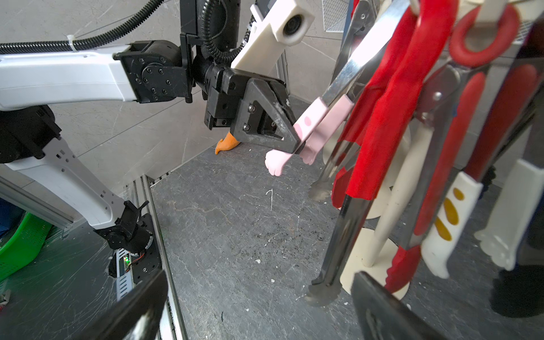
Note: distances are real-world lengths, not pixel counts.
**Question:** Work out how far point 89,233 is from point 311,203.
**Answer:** ~72.0 cm

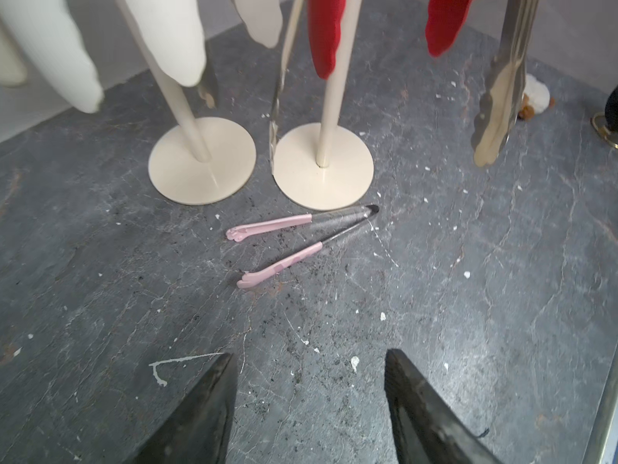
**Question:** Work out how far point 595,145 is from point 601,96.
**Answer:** ~12.9 cm

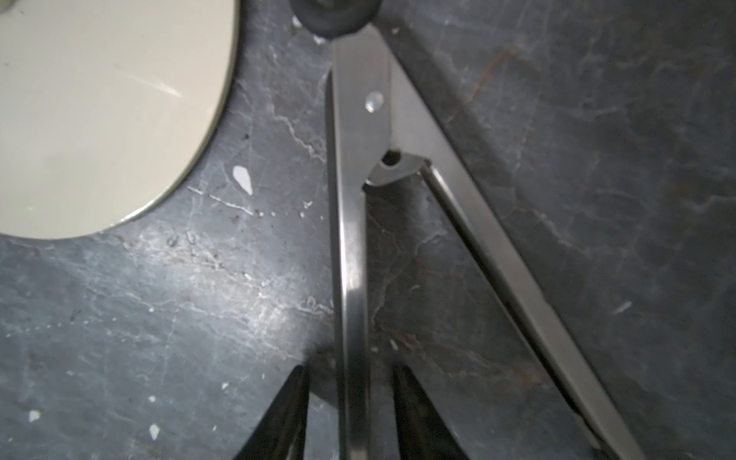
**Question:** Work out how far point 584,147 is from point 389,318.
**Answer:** ~7.8 cm

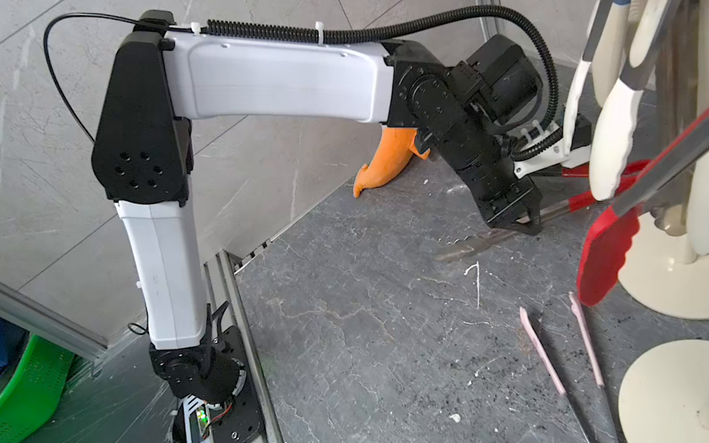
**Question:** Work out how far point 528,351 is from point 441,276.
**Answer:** ~15.7 cm

